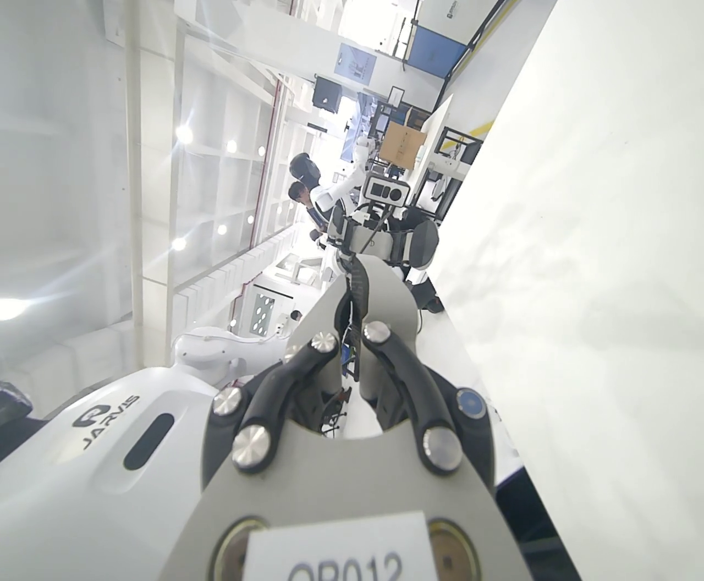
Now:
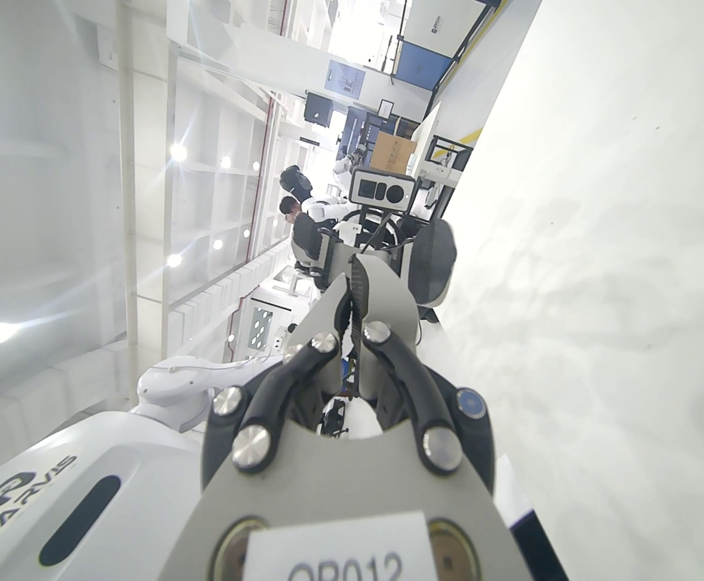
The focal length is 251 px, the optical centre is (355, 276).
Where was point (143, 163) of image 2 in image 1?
[150, 144]
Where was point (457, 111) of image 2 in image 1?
[467, 101]
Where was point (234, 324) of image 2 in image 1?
[236, 310]
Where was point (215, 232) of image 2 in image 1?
[219, 217]
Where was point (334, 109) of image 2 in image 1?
[343, 94]
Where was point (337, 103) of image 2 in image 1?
[347, 88]
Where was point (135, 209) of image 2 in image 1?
[141, 190]
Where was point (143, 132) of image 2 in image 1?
[150, 113]
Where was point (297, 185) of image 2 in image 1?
[307, 173]
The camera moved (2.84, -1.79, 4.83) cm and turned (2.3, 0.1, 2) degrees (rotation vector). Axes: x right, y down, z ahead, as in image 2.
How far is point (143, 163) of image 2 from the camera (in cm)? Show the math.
Match in image 1: (150, 144)
Lens distortion: small
Without the rotation = (150, 144) rotated by (-2.3, -0.1, -2) degrees = (149, 163)
Shift in x = 149 − 143 = 6 px, too small to triangulate
Depth by eye ≈ 299.3 cm
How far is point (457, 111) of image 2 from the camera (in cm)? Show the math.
Match in image 1: (467, 101)
Lens distortion: small
Without the rotation = (467, 101) rotated by (-2.3, -0.1, -2) degrees = (458, 112)
Shift in x = 458 − 457 = 1 px, too small to triangulate
Depth by eye ≈ 299.5 cm
